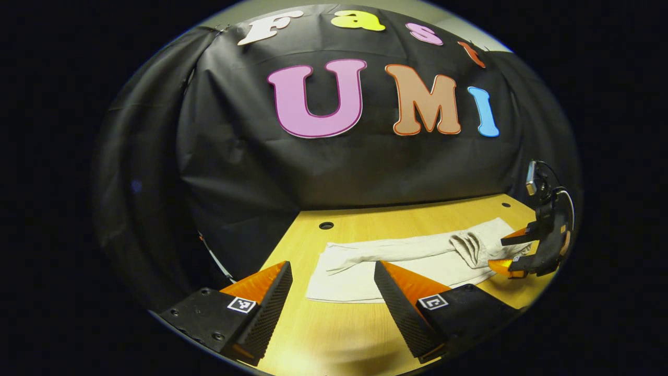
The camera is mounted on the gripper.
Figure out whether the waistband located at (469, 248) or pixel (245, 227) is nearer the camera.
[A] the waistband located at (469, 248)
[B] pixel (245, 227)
[A] the waistband located at (469, 248)
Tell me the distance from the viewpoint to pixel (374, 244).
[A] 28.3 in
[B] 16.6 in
[B] 16.6 in
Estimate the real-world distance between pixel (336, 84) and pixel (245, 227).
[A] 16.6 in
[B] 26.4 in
[B] 26.4 in
